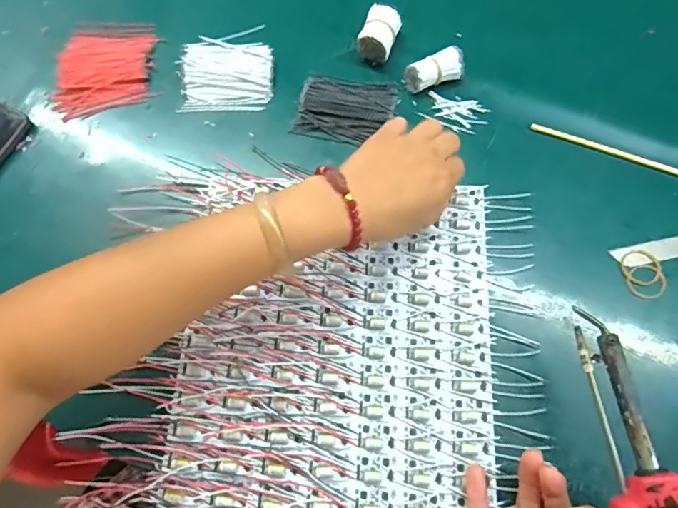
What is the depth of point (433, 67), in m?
0.466
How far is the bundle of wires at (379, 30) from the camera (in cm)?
49.2
